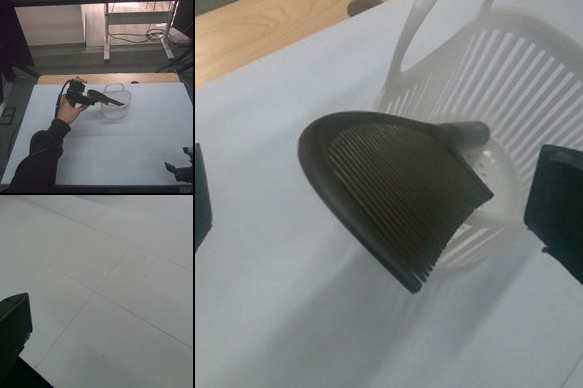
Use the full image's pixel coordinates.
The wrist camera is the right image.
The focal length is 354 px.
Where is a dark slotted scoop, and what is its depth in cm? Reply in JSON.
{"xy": [392, 194], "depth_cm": 9.3}
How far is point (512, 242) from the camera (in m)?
0.23
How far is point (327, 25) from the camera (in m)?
0.34
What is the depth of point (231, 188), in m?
0.23
